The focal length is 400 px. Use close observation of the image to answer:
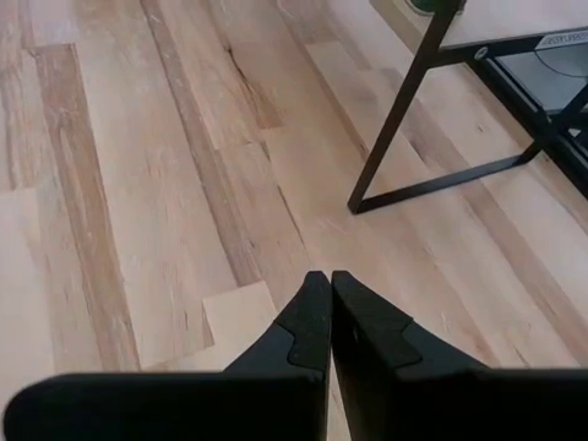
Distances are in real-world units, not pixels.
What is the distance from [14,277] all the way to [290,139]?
22.7 centimetres

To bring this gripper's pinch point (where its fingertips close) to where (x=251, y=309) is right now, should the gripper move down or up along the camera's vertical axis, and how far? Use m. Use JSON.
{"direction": "down", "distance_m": 0.039}

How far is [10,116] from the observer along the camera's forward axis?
1.025ft

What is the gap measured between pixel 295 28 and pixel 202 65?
0.408ft

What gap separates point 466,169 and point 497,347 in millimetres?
163

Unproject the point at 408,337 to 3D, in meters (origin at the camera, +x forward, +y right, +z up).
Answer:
(0.068, 0.020, -0.020)

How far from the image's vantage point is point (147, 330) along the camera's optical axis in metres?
0.24

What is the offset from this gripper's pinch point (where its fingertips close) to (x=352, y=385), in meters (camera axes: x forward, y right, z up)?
(-0.029, 0.001, -0.015)

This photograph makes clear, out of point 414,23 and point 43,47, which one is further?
point 43,47

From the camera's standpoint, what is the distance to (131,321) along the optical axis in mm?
245

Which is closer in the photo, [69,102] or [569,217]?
[69,102]

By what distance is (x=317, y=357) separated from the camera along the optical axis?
6.2cm

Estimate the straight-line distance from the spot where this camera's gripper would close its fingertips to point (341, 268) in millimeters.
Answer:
182

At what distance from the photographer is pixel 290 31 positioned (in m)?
0.44

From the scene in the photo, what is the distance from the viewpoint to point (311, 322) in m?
0.07

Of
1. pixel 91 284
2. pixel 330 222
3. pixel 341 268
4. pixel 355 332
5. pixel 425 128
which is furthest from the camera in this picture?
pixel 425 128

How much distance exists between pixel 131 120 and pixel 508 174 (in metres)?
0.34

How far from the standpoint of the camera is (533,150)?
0.38m

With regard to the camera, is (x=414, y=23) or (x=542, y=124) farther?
(x=542, y=124)

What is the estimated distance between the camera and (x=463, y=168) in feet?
1.21

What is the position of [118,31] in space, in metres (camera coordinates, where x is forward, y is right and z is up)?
(0.389, -0.172, 0.185)

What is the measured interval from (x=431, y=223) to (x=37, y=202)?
29.6 centimetres

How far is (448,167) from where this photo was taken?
1.198ft

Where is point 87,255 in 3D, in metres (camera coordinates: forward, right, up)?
(0.262, -0.136, -0.023)

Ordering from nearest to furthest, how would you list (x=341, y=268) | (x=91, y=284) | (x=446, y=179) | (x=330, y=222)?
(x=91, y=284), (x=341, y=268), (x=330, y=222), (x=446, y=179)

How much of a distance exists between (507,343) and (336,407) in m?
0.13

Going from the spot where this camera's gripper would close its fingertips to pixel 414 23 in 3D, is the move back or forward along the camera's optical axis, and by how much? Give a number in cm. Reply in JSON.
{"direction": "forward", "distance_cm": 9.7}
